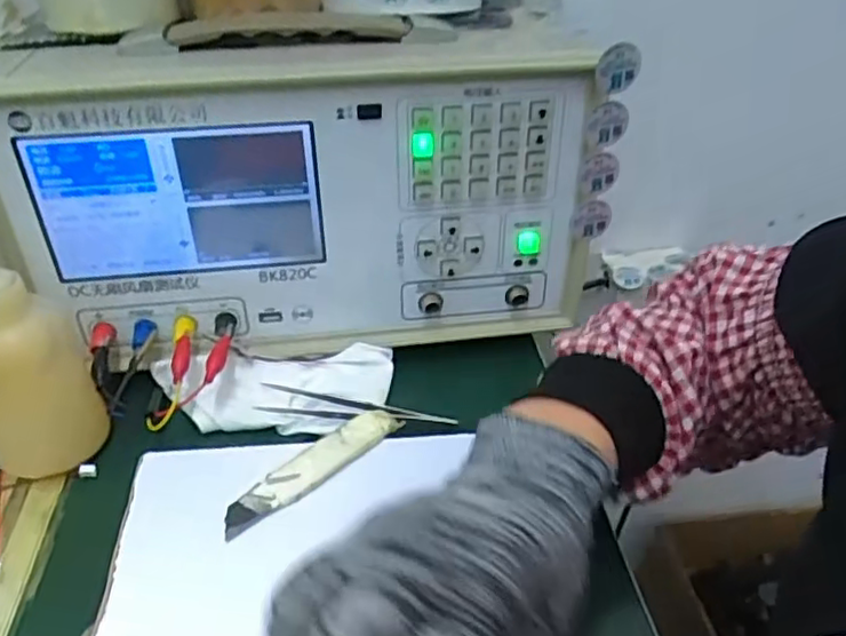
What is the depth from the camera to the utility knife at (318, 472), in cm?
38.5
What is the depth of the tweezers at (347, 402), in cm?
43.1
